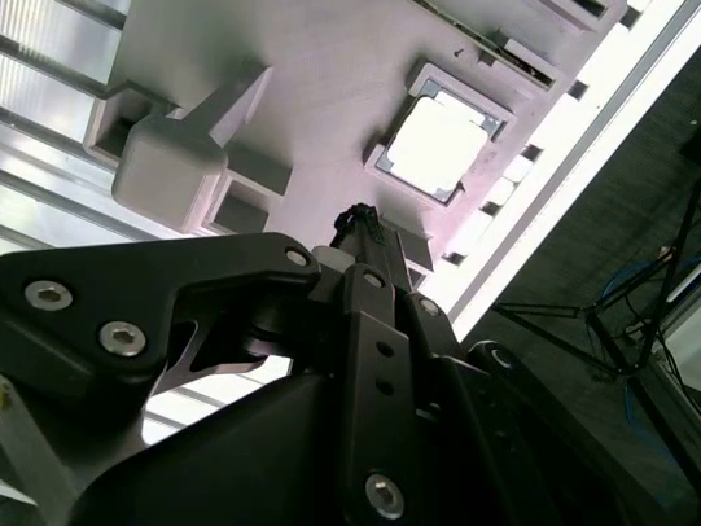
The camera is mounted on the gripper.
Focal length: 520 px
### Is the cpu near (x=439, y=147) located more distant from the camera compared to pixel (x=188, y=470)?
yes

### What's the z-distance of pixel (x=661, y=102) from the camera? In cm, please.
I'd say 108.9 cm.

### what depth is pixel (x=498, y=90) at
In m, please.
Approximately 0.276 m.

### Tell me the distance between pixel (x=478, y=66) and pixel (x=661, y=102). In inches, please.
It comes to 40.5 in.

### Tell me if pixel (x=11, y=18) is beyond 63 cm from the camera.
no

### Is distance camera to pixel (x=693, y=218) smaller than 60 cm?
no

